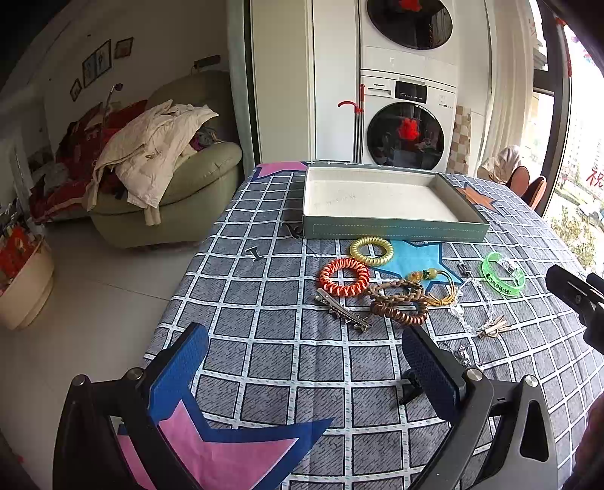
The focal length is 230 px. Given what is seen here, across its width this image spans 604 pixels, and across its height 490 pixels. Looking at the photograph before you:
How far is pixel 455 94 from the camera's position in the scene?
90.8 cm

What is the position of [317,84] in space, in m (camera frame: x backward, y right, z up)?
(-1.081, 0.073, 1.005)

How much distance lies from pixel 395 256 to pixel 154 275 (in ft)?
3.92

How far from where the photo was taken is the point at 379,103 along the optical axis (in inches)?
42.08

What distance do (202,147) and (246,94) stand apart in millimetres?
347

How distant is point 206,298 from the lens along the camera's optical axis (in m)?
0.24

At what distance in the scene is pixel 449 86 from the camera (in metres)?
0.89

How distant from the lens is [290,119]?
38.62 inches

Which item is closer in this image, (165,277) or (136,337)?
(136,337)

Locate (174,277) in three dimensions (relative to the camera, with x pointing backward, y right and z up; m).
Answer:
(-1.044, -0.660, -0.097)

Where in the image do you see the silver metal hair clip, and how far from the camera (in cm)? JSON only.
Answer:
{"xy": [342, 309], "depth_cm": 21.7}

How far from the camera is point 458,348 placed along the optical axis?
0.576ft

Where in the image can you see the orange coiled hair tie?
(344, 277)

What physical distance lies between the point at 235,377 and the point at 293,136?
1114mm

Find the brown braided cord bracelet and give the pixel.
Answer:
(396, 302)

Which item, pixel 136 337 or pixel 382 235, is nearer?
pixel 382 235

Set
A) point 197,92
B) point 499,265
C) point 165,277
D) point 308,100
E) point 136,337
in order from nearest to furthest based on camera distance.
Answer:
1. point 499,265
2. point 136,337
3. point 308,100
4. point 165,277
5. point 197,92

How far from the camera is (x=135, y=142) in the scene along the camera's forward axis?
75.3cm

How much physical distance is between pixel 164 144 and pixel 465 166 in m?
1.78

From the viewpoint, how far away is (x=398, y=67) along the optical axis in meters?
0.90
